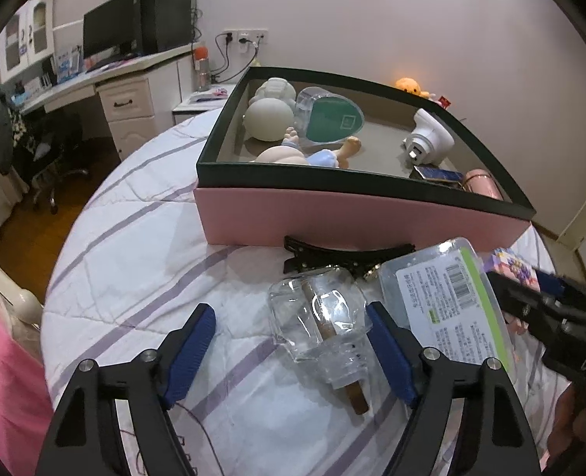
Next: the point at (x=236, y=141) or the point at (x=277, y=51), which is closer to the camera?
=> Closer: the point at (x=236, y=141)
What is the depth value of the point at (x=196, y=82)?
=> Estimated at 998 millimeters.
The point at (x=117, y=221) and the point at (x=423, y=106): which of them is farther from the lens?
=> The point at (x=423, y=106) is more distant.
Find which of the point at (x=151, y=125) and the point at (x=283, y=102) lies farther from the camera.
=> The farther one is the point at (x=151, y=125).
